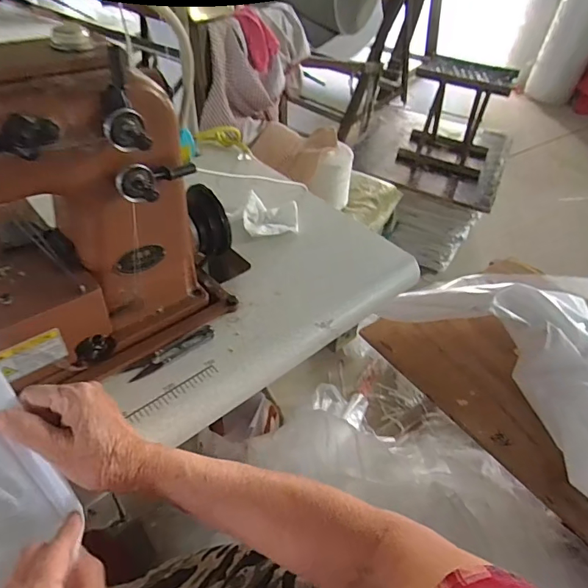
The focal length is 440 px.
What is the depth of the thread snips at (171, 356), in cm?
48.4
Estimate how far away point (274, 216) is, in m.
0.666
